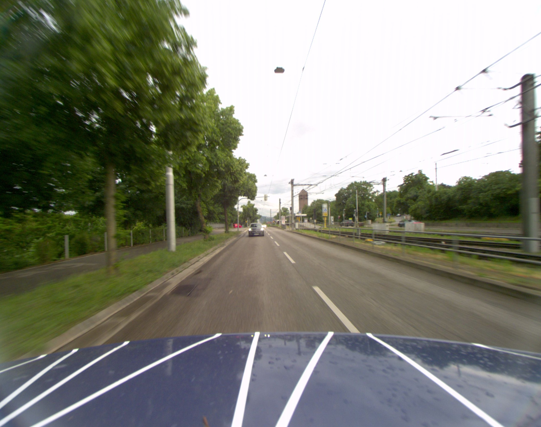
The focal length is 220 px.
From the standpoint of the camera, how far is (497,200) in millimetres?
28521

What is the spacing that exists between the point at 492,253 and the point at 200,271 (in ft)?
42.1

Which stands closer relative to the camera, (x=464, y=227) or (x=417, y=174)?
(x=464, y=227)

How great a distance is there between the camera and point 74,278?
18.2 ft

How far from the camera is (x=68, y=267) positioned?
306 inches

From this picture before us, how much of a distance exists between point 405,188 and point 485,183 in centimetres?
2386

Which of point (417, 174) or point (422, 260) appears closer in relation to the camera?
point (422, 260)

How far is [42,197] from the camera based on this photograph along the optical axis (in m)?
7.69

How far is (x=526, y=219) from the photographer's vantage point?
9759mm

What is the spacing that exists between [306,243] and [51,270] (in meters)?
13.3

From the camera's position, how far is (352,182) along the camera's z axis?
82119 millimetres

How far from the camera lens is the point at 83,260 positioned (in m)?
9.22

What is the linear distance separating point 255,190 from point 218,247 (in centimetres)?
1359

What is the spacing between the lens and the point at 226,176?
15.2 meters

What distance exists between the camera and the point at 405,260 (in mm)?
8045

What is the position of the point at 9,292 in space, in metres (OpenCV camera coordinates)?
(-6.57, 1.98, 4.98)

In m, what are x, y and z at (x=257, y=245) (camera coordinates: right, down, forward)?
(-0.97, 2.24, 15.27)

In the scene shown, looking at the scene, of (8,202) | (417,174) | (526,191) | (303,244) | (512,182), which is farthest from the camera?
(417,174)

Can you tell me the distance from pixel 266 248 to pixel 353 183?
246ft

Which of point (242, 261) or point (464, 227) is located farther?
point (464, 227)

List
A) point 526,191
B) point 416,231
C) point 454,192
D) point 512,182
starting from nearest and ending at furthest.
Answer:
point 526,191
point 416,231
point 512,182
point 454,192

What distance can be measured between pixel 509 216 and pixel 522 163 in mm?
27044

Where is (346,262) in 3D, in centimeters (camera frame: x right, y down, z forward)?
(291, 193, 857)
